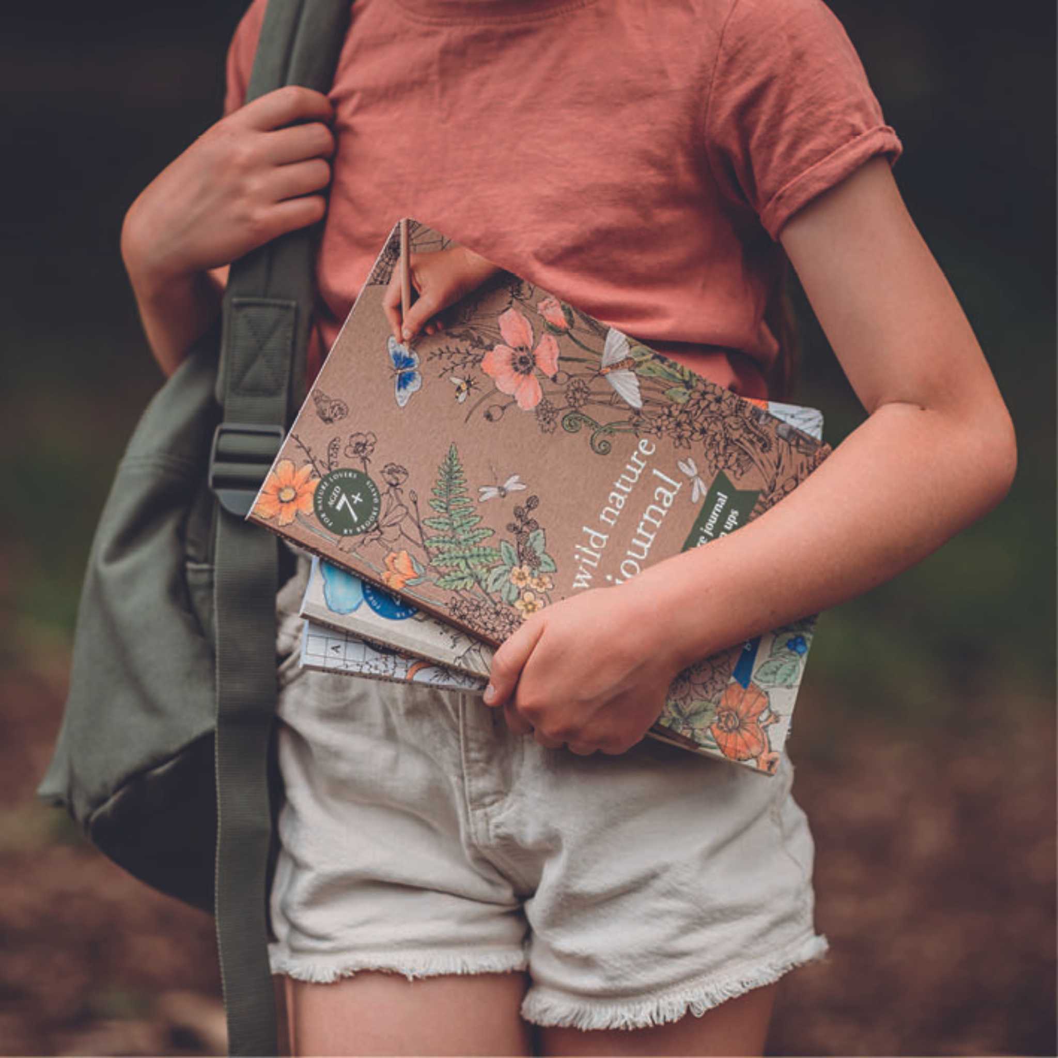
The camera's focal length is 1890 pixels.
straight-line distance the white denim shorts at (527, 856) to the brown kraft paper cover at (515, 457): 7.9 inches
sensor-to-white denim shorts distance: 36.4 inches
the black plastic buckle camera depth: 36.6 inches
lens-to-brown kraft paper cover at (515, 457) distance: 34.2 inches
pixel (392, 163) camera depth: 36.4 inches
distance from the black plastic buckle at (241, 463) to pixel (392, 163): 6.4 inches
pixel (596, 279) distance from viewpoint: 35.7 inches
